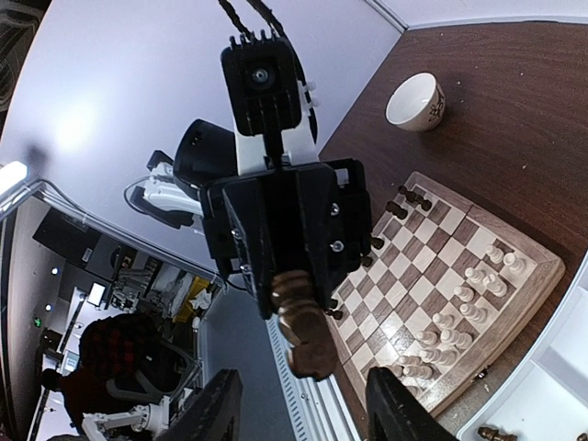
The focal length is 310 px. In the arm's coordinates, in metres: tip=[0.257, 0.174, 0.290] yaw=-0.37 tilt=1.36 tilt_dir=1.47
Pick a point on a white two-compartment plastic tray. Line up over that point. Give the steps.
White two-compartment plastic tray: pixel (539, 404)
Spot straight below the gripper: (303, 385)
Gap right in the picture ≈ 0.012 m
Gap up in the picture ≈ -0.008 m
Picture right, in the arm's axes = (cos(yaw), sin(yaw)) = (cos(-0.37), sin(-0.37)) = (0.932, -0.362)
Picture up, in the arm's axes = (-sin(yaw), cos(yaw)) = (0.362, 0.932)
Move = gap right × picture right + gap up × picture up = 0.012 × (0.932, -0.362) + (-0.008) × (0.362, 0.932) = (0.008, -0.012) m
Goal = tip + move = (0.257, 0.174) + (0.008, -0.012) = (0.265, 0.162) m
Length of the move = √(0.008² + (-0.012)²) = 0.014 m
Lined up to begin with (within 0.02 m)? 0.014 < 0.02, so yes
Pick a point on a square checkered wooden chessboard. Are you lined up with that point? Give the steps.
Square checkered wooden chessboard: pixel (389, 299)
Spot straight below the gripper: (303, 385)
Gap right in the picture ≈ -0.127 m (as if seen from straight overhead; perspective puts the point's pixel right of the landing spot)
Gap up in the picture ≈ 0.191 m
Picture right, in the arm's axes = (cos(yaw), sin(yaw)) = (cos(-0.37), sin(-0.37)) = (0.932, -0.362)
Picture up, in the arm's axes = (-sin(yaw), cos(yaw)) = (0.362, 0.932)
Move = gap right × picture right + gap up × picture up = -0.127 × (0.932, -0.362) + 0.191 × (0.362, 0.932) = (-0.049, 0.224) m
Goal = tip + move = (0.257, 0.174) + (-0.049, 0.224) = (0.208, 0.398) m
Length of the move = √((-0.049)² + 0.224²) = 0.229 m
Lined up (within 0.02 m)? 0.229 ≥ 0.02, so no
